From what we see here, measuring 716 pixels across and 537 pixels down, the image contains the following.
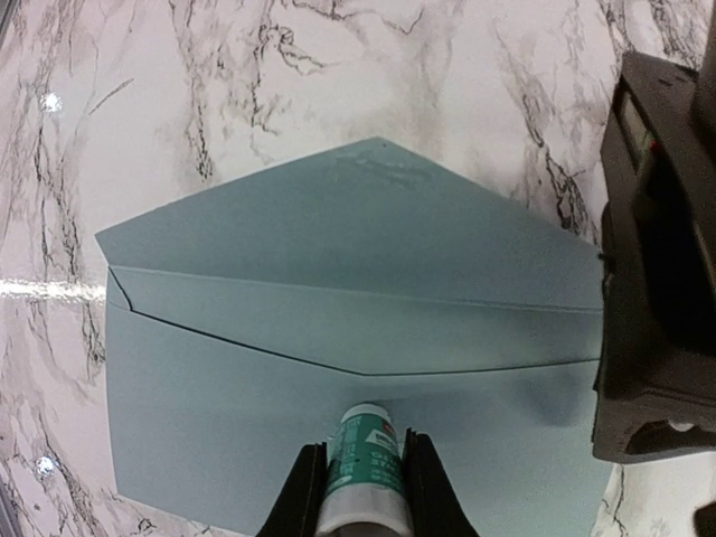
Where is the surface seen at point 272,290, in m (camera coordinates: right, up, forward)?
(-0.027, -0.008, 0.132)

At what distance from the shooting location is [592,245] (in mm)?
123

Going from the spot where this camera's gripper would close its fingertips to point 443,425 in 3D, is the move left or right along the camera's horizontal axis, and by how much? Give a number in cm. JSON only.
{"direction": "right", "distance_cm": 3.3}

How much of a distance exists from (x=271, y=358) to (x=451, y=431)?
0.07 m

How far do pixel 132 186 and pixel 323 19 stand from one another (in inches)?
4.08

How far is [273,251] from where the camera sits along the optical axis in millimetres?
133

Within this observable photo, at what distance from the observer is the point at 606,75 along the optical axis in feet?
0.40

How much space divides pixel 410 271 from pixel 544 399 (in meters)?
0.07

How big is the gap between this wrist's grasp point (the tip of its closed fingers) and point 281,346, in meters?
0.05

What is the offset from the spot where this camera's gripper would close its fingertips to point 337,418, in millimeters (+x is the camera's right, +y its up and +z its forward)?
(-5, -2, 37)

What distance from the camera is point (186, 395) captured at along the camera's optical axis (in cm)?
13.6

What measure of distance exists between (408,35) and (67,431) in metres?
0.24

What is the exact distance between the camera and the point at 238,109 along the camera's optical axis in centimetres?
13.7

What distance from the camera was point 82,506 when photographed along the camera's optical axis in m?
0.15

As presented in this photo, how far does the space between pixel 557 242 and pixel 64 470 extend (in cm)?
25.6

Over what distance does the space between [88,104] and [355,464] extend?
187 mm

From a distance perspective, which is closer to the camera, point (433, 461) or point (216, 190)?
point (433, 461)

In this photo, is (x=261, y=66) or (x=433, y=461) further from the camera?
(x=261, y=66)

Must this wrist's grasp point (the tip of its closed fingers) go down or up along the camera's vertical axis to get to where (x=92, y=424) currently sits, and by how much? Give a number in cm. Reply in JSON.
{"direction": "down", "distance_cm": 2.3}

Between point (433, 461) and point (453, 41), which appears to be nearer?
point (433, 461)

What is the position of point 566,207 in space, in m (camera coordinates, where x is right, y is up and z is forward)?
(0.080, 0.021, 0.125)

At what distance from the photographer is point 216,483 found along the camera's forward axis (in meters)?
0.14

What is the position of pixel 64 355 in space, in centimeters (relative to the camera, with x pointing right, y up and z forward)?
(-13.4, -4.2, 14.5)

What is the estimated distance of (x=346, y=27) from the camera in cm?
13.3

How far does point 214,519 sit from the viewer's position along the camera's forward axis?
0.448 ft
